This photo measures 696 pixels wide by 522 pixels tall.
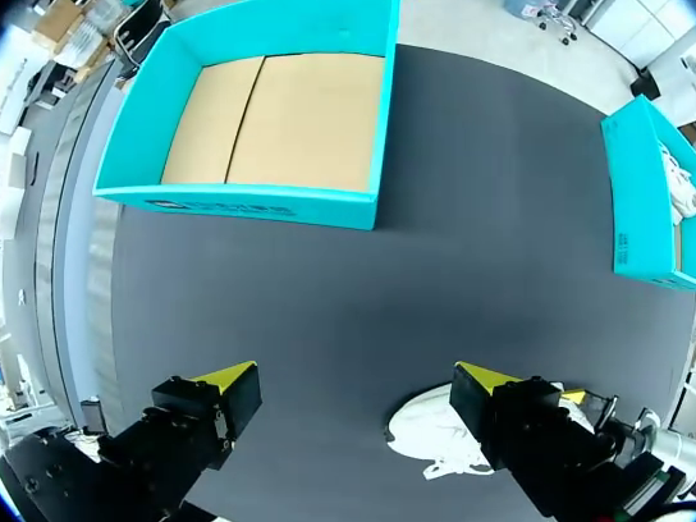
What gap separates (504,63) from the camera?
0.312 meters

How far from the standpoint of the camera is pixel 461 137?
32.4 cm

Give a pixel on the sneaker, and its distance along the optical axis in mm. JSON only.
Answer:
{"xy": [426, 435], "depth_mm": 263}

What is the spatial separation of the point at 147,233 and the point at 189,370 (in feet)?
0.784

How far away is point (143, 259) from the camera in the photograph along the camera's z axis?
369 millimetres

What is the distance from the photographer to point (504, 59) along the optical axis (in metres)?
0.304

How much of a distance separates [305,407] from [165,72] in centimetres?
57.3

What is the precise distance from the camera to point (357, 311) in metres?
0.332

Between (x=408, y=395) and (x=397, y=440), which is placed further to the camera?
(x=408, y=395)

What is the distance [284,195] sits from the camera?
20.1cm

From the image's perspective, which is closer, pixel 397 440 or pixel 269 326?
pixel 397 440

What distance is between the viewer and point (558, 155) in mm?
307

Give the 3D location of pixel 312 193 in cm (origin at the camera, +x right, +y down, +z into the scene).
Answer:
(-2.7, -5.1, 19.9)

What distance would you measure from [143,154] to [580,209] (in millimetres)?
688

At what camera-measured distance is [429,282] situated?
324mm

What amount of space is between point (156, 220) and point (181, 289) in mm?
128

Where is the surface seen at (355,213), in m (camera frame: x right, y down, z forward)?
(0.006, -0.043, 0.241)
